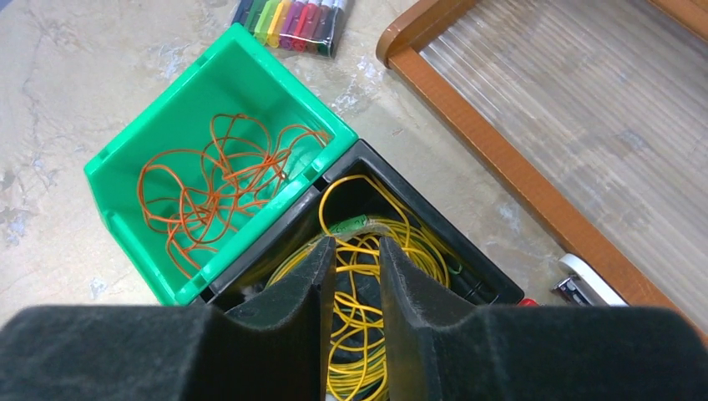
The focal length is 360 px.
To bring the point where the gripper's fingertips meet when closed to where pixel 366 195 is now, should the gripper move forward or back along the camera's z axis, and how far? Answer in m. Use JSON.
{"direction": "forward", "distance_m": 0.086}

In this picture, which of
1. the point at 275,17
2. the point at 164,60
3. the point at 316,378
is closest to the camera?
the point at 316,378

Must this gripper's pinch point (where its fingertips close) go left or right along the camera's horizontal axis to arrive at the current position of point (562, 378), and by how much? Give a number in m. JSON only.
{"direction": "right", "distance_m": 0.019}

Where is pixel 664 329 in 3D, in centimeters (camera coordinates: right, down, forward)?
(2.8, 1.1, 3.3)

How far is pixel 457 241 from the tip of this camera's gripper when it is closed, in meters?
0.065

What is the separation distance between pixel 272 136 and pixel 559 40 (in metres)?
0.241

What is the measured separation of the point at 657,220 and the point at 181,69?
40.7cm

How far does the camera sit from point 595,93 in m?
0.269

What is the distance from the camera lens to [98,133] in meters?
0.341

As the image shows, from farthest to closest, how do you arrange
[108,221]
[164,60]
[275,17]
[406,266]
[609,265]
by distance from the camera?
1. [164,60]
2. [275,17]
3. [108,221]
4. [609,265]
5. [406,266]

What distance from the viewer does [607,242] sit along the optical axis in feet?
0.744

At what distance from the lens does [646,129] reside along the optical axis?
257 millimetres

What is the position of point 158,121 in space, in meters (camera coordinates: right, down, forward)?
(-0.135, -0.057, 0.241)

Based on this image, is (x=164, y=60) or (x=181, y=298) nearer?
(x=181, y=298)

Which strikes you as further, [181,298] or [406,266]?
[181,298]

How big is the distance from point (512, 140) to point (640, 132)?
0.292 feet

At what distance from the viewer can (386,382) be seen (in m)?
0.234

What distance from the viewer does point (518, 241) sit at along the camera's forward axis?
25.8 centimetres

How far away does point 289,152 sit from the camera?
0.291m

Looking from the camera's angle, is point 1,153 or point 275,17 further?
point 1,153

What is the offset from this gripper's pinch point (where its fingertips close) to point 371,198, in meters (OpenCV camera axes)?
(0.009, -0.020, 0.091)

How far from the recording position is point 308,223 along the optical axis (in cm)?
21.9

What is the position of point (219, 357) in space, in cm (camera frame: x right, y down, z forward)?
(-1.5, 1.6, 3.9)

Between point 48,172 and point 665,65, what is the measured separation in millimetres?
532

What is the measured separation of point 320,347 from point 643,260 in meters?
0.249

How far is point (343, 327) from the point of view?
249 mm

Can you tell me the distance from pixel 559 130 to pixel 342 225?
176 mm
